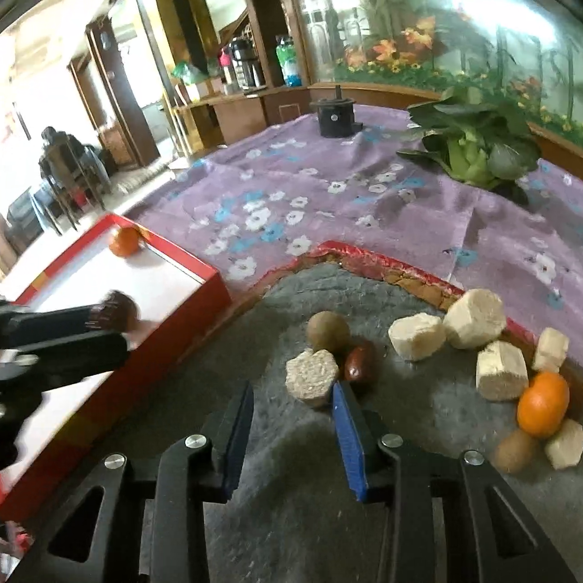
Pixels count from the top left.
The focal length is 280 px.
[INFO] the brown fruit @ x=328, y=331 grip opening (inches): 0.9
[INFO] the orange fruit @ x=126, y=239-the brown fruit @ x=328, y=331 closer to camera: brown fruit
